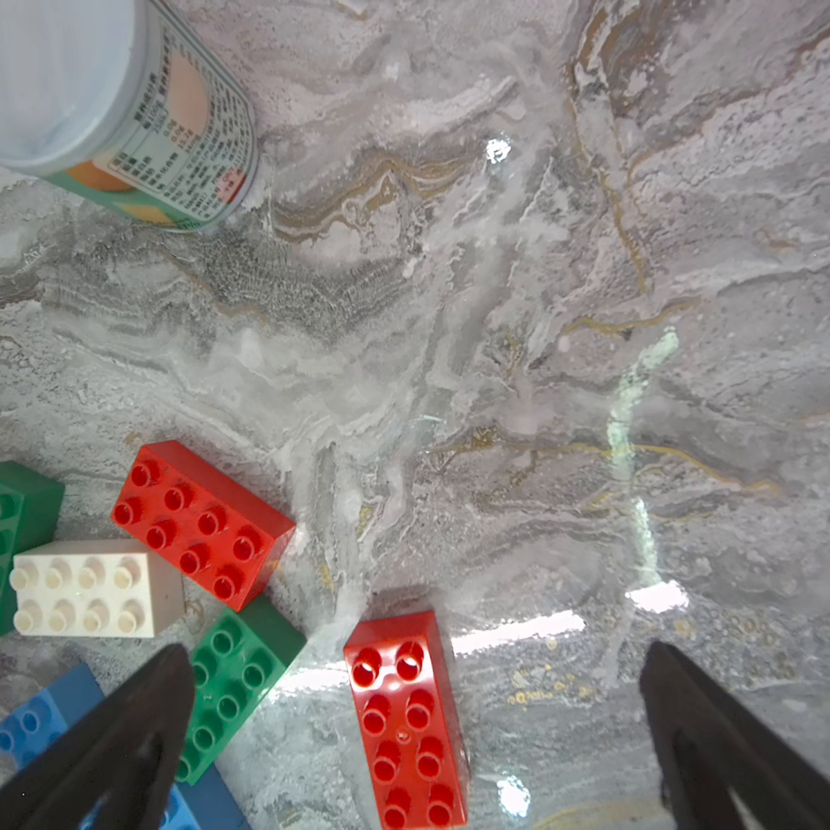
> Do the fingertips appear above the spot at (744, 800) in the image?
yes
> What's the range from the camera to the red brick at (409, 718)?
161 mm
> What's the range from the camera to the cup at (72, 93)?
122 mm
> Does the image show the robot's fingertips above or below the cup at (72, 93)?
below
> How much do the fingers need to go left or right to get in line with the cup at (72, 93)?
left 91 mm
